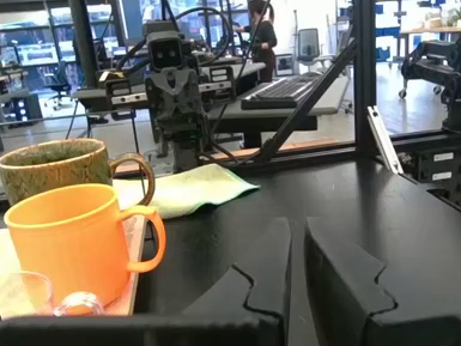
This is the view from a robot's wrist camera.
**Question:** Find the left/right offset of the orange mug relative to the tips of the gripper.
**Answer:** 14.4 centimetres to the left.

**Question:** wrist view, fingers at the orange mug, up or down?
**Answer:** Down.

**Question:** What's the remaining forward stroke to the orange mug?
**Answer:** Roughly 15.4 centimetres.

